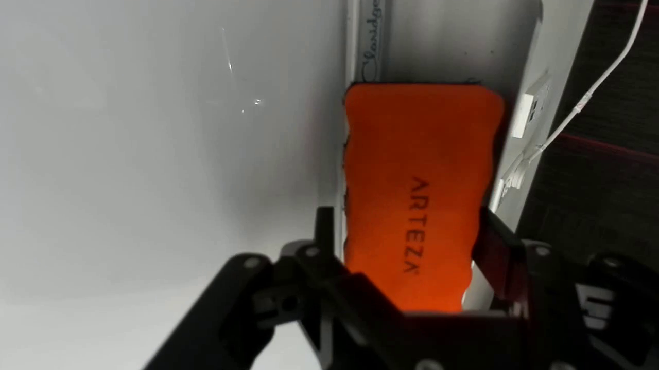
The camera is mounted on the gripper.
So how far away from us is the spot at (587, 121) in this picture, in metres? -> 1.017 m.
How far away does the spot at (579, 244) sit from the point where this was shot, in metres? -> 1.192 m.
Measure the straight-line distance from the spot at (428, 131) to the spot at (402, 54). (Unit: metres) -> 0.047 m.
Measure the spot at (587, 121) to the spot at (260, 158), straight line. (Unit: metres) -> 1.138 m.
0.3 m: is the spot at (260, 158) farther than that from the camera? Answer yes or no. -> No.
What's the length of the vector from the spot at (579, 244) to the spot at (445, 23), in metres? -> 1.295 m.
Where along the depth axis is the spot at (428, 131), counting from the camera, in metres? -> 0.137 m.
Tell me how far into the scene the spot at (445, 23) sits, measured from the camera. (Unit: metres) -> 0.154 m.
